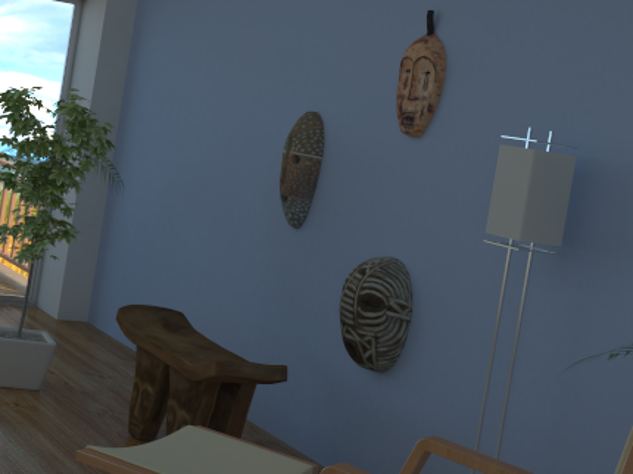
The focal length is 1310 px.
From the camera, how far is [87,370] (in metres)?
6.63

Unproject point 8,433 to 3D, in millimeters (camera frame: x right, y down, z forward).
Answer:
(-1237, 792, 5203)

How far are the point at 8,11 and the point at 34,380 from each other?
284 centimetres

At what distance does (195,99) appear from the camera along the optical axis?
7.02 metres

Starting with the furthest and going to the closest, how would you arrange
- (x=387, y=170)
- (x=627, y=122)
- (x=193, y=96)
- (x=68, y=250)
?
(x=68, y=250)
(x=193, y=96)
(x=387, y=170)
(x=627, y=122)

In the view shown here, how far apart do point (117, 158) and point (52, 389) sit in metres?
2.13

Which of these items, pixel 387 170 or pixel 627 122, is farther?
pixel 387 170

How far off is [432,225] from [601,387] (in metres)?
1.07

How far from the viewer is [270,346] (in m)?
6.10

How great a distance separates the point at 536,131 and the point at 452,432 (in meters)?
1.14

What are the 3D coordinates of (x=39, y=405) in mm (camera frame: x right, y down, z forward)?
(-1225, 748, 5737)

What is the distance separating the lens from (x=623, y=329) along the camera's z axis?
169 inches

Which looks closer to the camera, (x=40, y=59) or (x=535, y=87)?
(x=535, y=87)

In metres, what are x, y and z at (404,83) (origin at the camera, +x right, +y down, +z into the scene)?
(0.35, -0.62, 5.34)

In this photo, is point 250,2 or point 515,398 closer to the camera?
point 515,398

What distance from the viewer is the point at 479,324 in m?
4.87

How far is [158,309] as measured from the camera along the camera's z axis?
5.84 m

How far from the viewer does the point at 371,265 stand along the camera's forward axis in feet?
17.3

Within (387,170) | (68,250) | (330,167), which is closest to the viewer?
(387,170)

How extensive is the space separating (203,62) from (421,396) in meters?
2.60

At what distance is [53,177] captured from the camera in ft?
19.1

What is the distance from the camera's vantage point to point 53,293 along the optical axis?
7971mm

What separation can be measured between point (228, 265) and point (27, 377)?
45.9 inches
